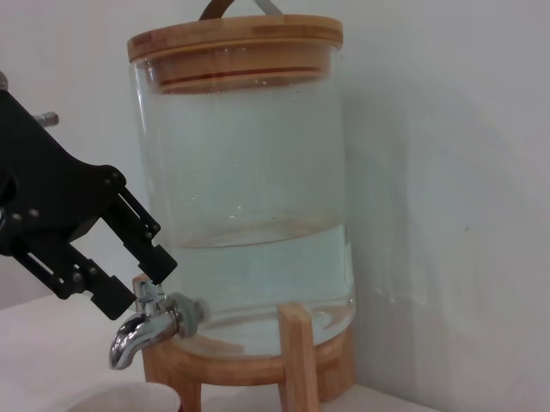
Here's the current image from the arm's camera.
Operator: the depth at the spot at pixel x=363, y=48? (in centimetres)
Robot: Roughly 44.4 cm from the viewpoint.
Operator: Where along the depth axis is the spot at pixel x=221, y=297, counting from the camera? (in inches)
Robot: Maybe 13.9 in.
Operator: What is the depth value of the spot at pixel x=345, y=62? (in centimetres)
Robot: Depth: 45.8 cm.
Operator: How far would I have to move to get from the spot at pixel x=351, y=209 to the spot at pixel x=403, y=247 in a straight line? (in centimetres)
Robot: The distance is about 6.1 cm.
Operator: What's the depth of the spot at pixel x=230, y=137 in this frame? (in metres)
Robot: It's about 0.333 m away.
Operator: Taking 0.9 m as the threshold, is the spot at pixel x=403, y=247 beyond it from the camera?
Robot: Nope.
